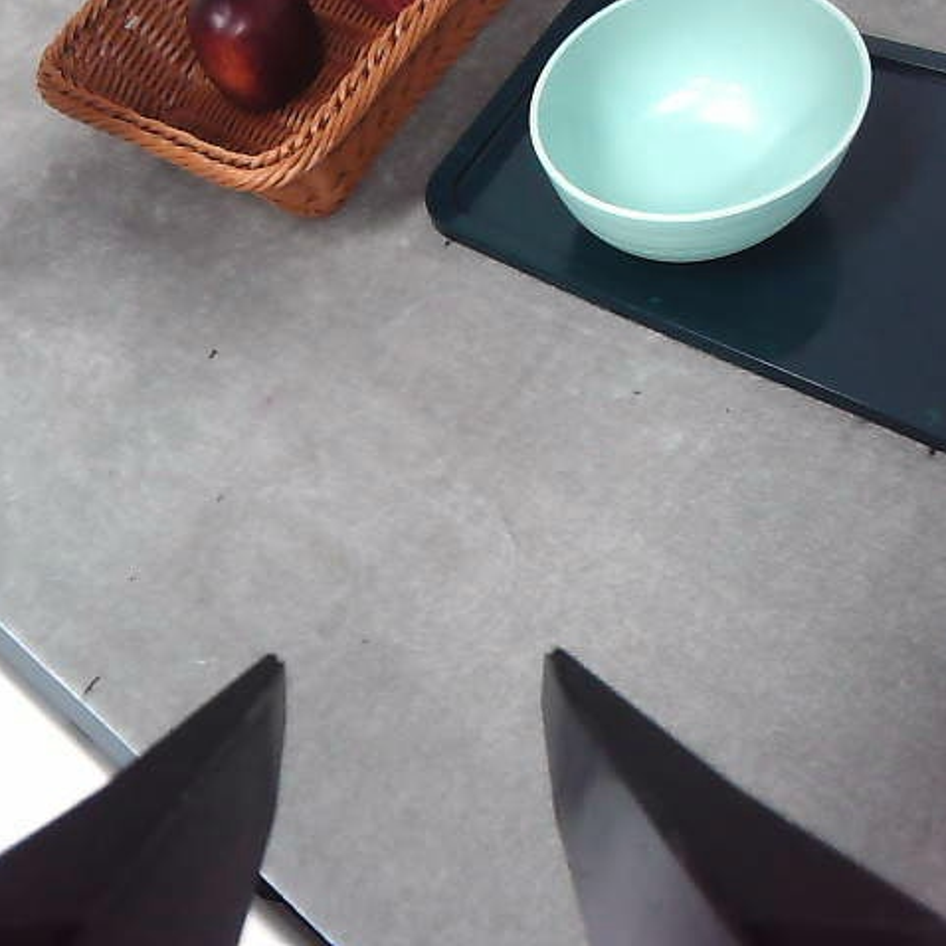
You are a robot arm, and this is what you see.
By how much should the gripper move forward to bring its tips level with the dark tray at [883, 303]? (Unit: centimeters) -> 23 cm from the fingertips.
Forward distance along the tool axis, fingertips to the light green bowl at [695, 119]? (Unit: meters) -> 0.31 m or so.
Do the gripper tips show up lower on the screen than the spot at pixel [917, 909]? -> No.
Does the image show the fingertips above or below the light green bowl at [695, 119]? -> The fingertips appear below the light green bowl at [695, 119] in the image.
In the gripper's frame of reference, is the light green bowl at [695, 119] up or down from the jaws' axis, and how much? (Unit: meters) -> The gripper should go 0.07 m up.
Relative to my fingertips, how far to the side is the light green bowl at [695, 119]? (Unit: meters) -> About 0.12 m right, I think.
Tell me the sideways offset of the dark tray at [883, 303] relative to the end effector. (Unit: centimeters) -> About 18 cm right, I think.
